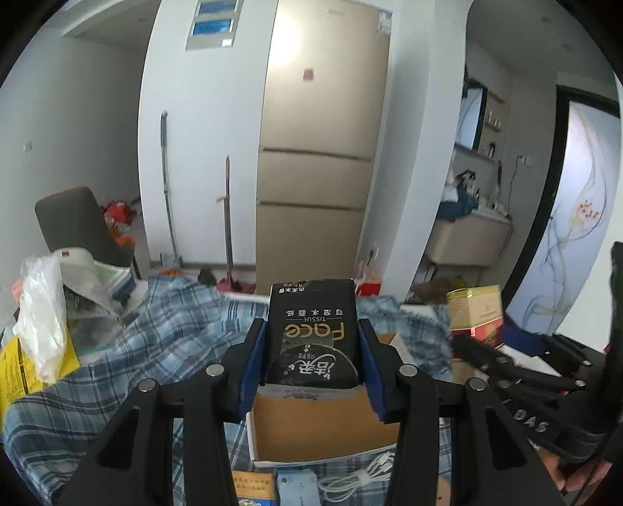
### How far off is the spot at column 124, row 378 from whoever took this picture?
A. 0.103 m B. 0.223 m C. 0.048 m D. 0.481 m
B. 0.223 m

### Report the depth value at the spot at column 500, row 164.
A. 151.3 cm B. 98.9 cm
A. 151.3 cm

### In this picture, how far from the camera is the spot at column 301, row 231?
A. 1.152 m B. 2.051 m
A. 1.152 m

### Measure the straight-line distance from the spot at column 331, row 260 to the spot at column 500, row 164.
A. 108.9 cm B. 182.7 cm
B. 182.7 cm

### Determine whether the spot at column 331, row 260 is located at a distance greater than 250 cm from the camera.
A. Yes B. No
B. No

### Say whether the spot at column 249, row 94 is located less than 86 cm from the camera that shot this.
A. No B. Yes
A. No

